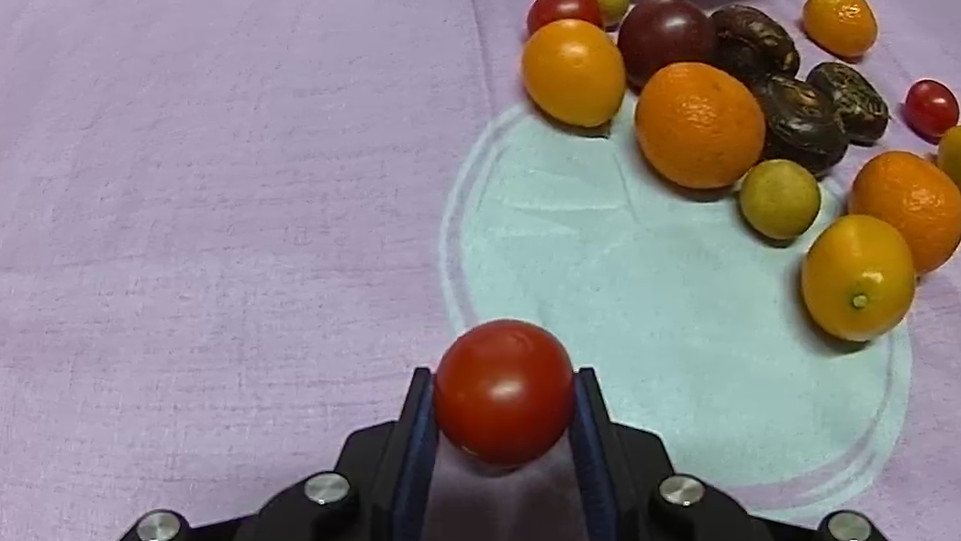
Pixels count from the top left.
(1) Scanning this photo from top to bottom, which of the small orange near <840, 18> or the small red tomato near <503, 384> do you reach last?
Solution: the small red tomato
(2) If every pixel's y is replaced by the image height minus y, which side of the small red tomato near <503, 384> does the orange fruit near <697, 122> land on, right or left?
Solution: right
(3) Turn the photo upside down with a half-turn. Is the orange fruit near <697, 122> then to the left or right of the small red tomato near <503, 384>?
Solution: left
